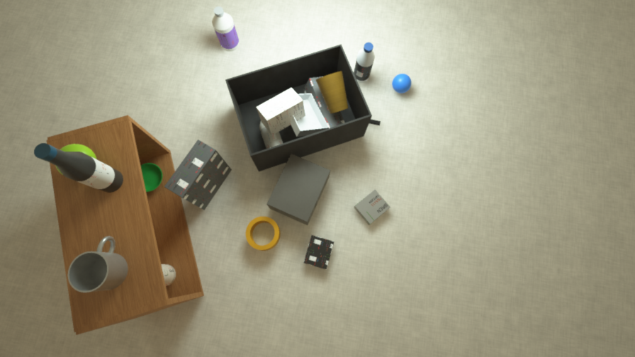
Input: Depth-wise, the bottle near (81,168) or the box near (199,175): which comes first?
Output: The bottle.
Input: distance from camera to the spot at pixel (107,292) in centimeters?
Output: 81.0 cm.
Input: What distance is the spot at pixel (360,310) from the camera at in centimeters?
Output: 108.0 cm.
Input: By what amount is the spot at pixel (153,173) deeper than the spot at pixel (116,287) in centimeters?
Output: 34.4 cm.
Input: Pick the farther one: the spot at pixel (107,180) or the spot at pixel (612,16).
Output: The spot at pixel (612,16).
